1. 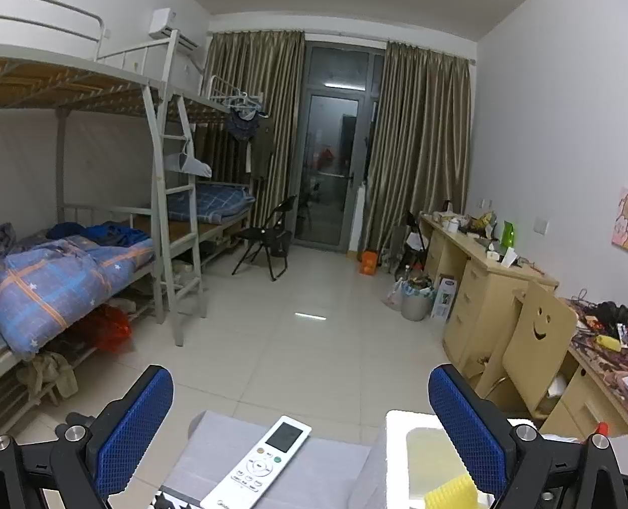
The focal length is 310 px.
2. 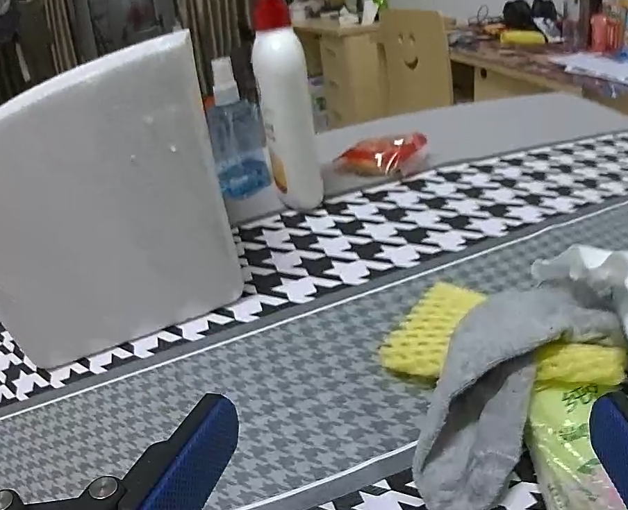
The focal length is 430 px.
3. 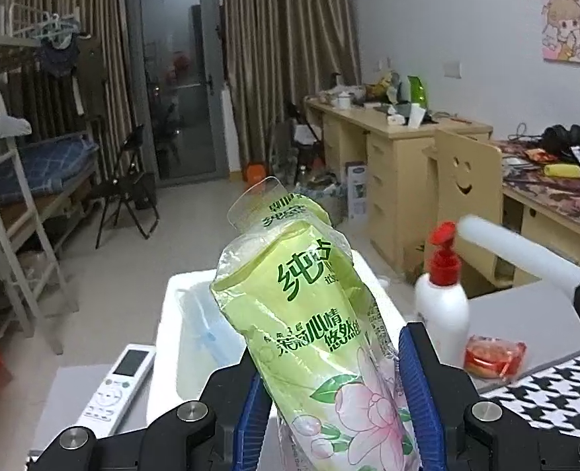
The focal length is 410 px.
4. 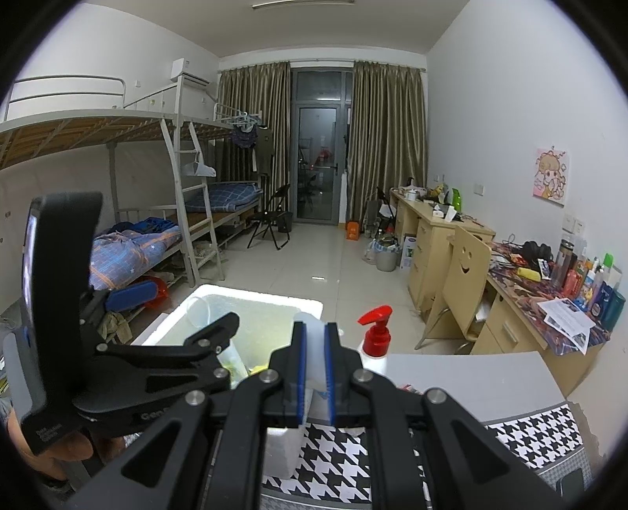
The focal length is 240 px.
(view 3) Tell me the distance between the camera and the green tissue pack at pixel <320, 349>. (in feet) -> 0.3 ft
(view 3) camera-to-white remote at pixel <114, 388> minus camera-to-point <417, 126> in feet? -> -4.7 ft
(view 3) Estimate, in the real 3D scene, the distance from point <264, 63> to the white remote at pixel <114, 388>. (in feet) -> 11.5 ft
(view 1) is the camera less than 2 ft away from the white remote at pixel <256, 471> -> Yes
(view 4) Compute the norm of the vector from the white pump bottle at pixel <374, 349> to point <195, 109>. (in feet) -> 13.1 ft
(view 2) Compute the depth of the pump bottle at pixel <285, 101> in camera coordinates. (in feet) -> 1.0 ft
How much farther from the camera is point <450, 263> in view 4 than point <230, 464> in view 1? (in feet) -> 2.7 ft
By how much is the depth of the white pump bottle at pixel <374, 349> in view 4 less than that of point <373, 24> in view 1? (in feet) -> 9.1 ft
